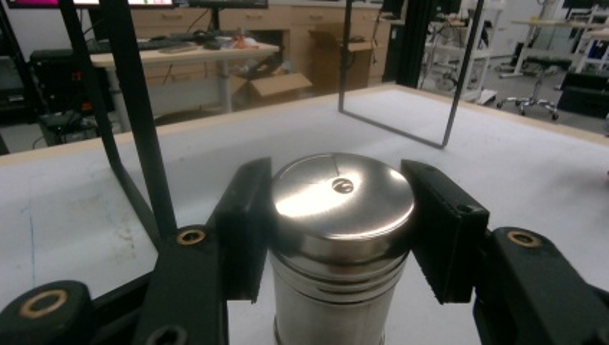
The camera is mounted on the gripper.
Operator: I'd like the distance from the camera to pixel x=198, y=157. No need to be exact. Reply in plain English.
Robot: Seen from the camera, pixel x=198, y=157 lies at a depth of 15 inches.
Operator: Between pixel x=480, y=84 and pixel x=26, y=154, how far is it? No need to be exact. Reply in plain English.
Robot: Taking depth into account, pixel x=26, y=154 and pixel x=480, y=84 are 124 inches apart.
Operator: Compare the depth of pixel x=480, y=84 and pixel x=26, y=154. Which is farther? Reply in plain English.
Robot: In this photo, of pixel x=480, y=84 and pixel x=26, y=154, the more distant one is pixel x=480, y=84.
